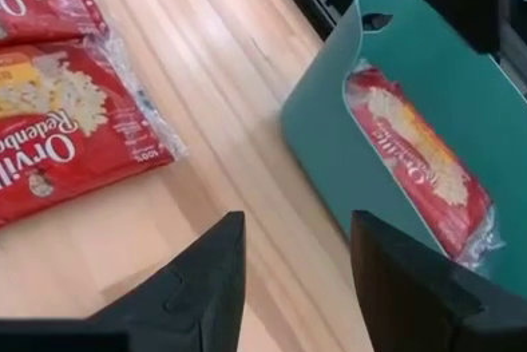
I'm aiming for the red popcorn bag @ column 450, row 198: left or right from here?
Right.

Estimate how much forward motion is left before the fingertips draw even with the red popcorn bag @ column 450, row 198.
20.8cm.

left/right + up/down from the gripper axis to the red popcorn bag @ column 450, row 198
13.3cm to the right, 9.6cm down.

